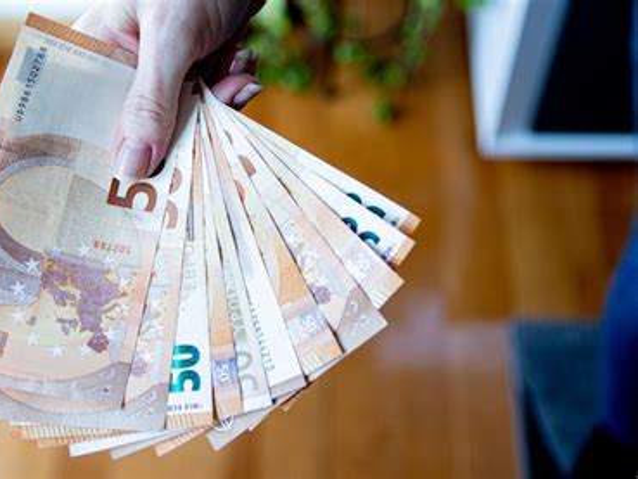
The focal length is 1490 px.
Operator: what depth is the fan of banknotes at
Don't use digits.
Robot: fifty-seven centimetres
